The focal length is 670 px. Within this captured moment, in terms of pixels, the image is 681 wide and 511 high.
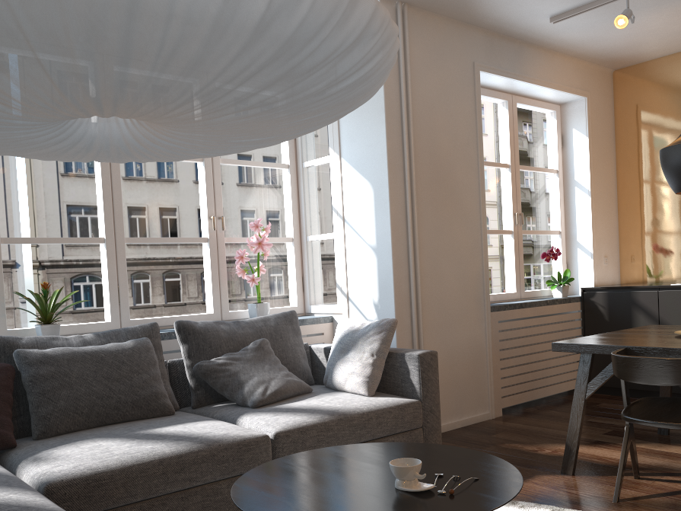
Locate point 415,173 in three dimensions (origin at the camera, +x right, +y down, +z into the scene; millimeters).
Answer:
(490, -532, 4418)

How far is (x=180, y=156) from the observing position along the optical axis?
199cm

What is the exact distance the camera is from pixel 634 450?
10.5 ft

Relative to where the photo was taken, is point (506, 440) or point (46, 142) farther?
point (506, 440)

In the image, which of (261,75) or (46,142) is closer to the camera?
(261,75)

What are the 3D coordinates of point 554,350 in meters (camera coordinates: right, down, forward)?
(1.11, 0.49, 3.44)

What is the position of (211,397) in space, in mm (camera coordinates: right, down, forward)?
(-695, 760, 3580)

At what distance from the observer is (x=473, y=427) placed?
4527 mm

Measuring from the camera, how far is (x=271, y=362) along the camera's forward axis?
3.72 m

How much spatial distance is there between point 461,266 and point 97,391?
257 cm

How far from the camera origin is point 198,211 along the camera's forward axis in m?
53.0

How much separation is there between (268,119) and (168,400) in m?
2.06

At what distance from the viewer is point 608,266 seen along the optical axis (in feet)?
19.4

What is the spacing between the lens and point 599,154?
5.91 meters

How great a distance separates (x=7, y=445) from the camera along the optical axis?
2.77m

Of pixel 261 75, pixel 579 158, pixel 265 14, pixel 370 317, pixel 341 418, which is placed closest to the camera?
pixel 265 14

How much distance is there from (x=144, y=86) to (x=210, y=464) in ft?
5.92

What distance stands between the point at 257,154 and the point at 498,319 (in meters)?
50.5

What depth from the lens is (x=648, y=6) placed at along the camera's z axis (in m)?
4.65

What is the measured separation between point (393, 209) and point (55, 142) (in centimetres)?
271

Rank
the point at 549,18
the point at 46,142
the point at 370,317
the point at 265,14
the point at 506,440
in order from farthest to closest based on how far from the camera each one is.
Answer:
the point at 549,18 → the point at 370,317 → the point at 506,440 → the point at 46,142 → the point at 265,14

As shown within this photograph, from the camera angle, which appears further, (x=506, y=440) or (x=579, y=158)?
(x=579, y=158)

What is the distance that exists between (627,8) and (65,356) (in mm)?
3838
